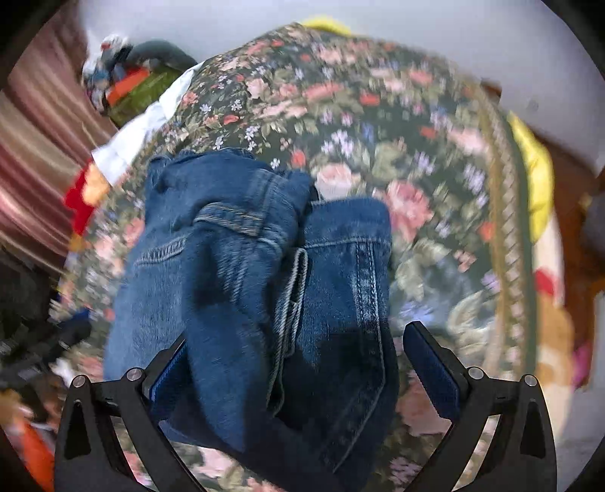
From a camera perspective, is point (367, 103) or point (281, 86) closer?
point (367, 103)

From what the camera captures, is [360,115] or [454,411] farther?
[360,115]

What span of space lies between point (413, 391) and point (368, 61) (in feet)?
1.697

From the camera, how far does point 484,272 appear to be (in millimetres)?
146

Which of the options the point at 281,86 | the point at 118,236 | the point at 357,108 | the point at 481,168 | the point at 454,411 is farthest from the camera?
the point at 281,86

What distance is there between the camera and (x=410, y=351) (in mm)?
99

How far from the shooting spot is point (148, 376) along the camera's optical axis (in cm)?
6.2

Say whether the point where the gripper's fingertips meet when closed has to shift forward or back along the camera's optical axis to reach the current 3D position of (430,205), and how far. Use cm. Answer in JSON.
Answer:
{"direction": "forward", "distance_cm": 5.5}

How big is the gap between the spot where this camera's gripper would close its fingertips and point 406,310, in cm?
8.4

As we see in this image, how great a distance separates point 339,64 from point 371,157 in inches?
13.08

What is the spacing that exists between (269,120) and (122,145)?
1.708 ft

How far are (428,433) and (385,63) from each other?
0.531 metres

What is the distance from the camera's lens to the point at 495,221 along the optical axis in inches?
6.71

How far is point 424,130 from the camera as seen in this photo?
0.707ft

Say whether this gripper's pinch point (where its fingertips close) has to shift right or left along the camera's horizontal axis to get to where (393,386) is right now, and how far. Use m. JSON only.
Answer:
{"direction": "right", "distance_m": 0.054}

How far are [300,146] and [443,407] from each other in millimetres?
243

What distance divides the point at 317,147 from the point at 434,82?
0.256 meters

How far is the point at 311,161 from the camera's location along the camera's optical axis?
22.0 centimetres

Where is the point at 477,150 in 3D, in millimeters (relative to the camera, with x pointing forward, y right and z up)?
(195, 200, 121)

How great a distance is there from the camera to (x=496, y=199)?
176 mm

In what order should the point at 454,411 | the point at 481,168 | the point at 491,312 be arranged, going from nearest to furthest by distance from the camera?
the point at 454,411
the point at 491,312
the point at 481,168

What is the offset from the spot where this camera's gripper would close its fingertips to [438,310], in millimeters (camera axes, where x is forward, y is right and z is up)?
(22, 99, -5)

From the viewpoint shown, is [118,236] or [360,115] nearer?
[360,115]

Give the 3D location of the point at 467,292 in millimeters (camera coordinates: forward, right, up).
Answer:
(144, 124, -29)

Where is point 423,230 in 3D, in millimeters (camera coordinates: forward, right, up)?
(177, 99, 21)

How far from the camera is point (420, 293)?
6.40 inches

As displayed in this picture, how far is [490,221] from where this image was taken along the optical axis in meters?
0.172
